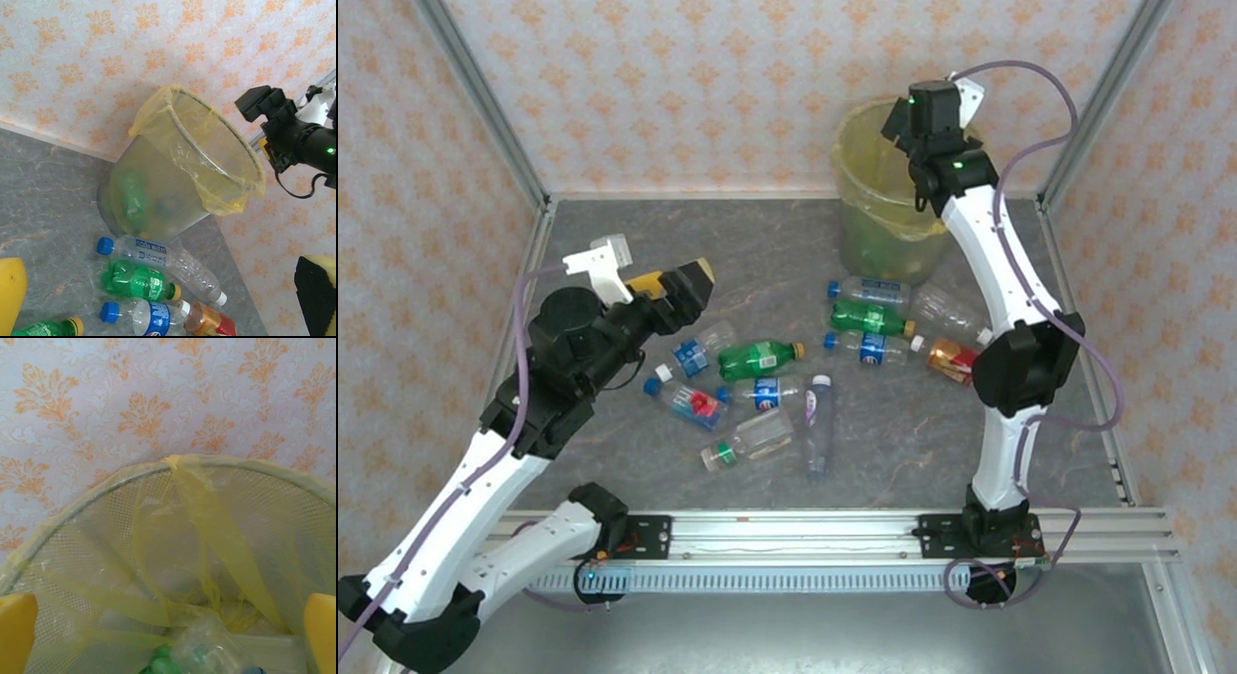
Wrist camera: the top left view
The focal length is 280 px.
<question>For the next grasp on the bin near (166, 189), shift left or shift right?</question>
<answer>right</answer>
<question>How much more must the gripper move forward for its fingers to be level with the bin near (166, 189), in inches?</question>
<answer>14.3</answer>
